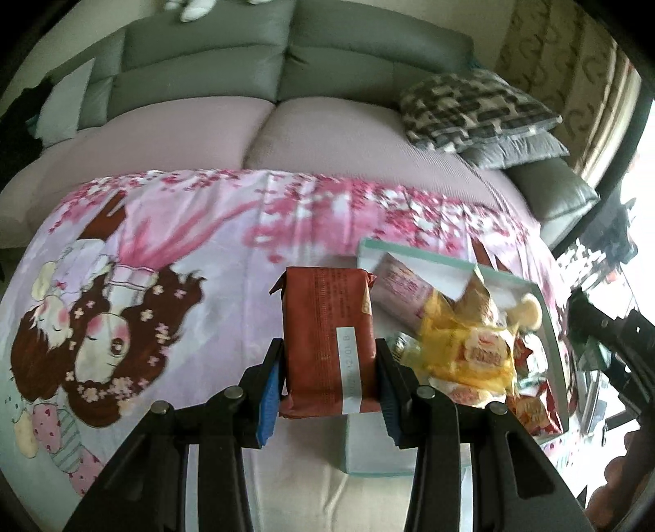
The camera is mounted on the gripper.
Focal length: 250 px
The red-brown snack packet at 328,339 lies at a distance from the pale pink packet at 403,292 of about 5.7 in.
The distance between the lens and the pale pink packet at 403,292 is 8.9 in.
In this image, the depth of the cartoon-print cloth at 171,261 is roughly 9.7 in.
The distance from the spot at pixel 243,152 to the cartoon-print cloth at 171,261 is 13.6 in.
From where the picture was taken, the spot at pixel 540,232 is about 22.0 in away.
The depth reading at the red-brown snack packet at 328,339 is 4.0 in.
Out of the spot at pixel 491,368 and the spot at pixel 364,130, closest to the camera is the spot at pixel 491,368.
